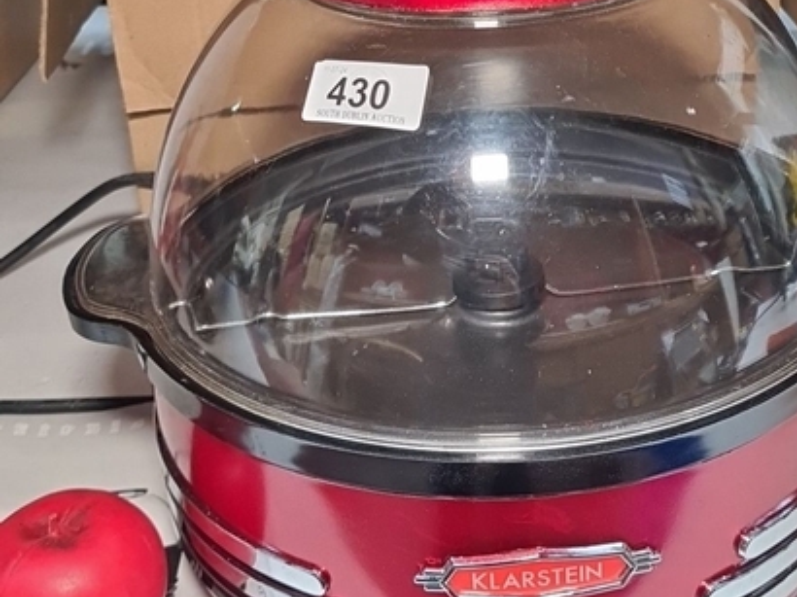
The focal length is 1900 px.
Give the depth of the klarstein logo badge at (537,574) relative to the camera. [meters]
0.66 m.

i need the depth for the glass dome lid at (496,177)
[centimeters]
78 cm.

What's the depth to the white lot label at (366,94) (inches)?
28 in.

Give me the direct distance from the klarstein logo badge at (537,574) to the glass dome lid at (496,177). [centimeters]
19 cm.

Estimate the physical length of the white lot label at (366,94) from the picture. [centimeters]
4 cm.

